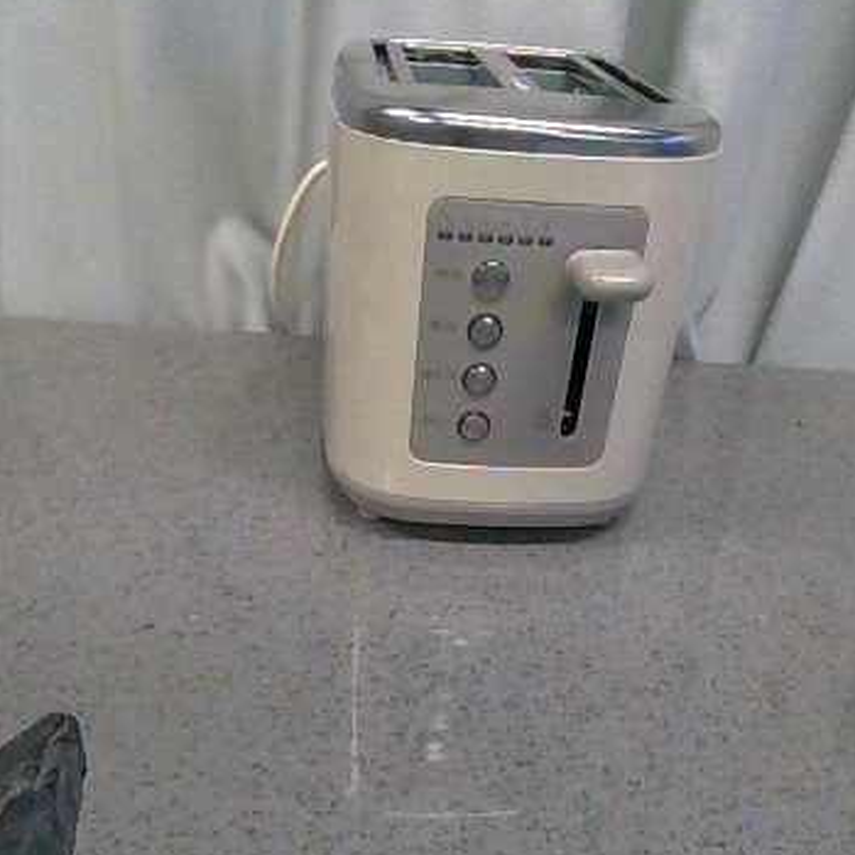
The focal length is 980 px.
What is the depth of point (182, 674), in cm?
37.6
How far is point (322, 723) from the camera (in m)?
0.358
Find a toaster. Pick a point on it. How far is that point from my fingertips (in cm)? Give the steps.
Where the fingertips would meet: pixel (487, 748), depth ≈ 10.2 cm
Toaster: pixel (523, 187), depth ≈ 37.2 cm
Forward = object depth - fingertip depth = 37.2 - 10.2 = 27.0 cm
Right of the fingertips ≈ 4.1 cm
Down from the fingertips ≈ -16.5 cm
Distance = √(forward² + right² + down²) = √(27.0² + 4.1² + (-16.5)²) = 31.9 cm
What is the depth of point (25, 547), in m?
0.444
